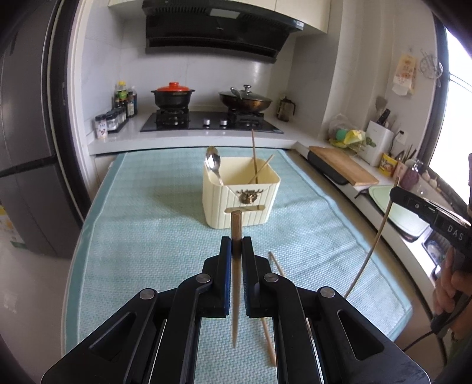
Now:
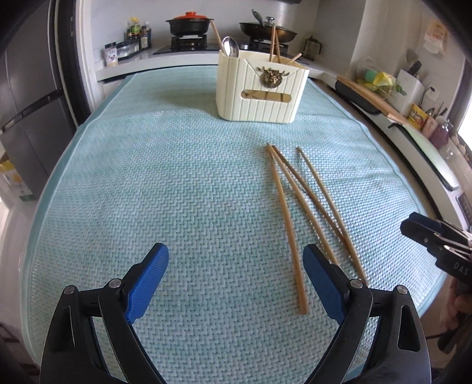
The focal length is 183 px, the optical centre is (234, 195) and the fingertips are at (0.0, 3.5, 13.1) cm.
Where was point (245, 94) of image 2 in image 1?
[228, 210]
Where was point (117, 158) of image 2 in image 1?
[132, 267]
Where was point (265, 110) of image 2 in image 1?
[244, 218]
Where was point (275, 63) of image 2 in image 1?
[251, 185]
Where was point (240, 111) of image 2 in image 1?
[224, 221]
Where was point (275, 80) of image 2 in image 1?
[251, 198]
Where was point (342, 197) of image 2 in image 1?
[304, 286]
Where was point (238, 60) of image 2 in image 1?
[221, 187]
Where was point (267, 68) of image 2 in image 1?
[244, 190]
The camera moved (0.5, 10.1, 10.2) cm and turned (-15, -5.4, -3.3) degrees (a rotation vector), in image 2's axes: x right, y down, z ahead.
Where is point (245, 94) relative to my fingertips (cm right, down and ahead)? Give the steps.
Match in image 1: (228, 210)
Lens distortion: too large to triangulate
Depth by eye ~ 27.0 cm
Right of the camera ~ 1.8 cm
Down from the camera ~ -16.9 cm
Offset = (right, down, depth) - fingertips = (1.8, -16.9, 27.0) - (0.0, 3.5, 13.1) = (1.8, -20.4, 13.9) cm
Between the fingers? no
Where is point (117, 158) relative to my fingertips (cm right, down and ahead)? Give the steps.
Match in image 1: (132, 267)
Lens distortion: too large to triangulate
Depth by eye ~ 22.8 cm
Right of the camera ~ -17.5 cm
Down from the camera ~ -5.5 cm
Offset = (right, down, depth) - fingertips = (-17.5, -5.5, 22.8) - (0.0, 3.5, 13.1) = (-17.5, -9.0, 9.7) cm
Between the fingers? no
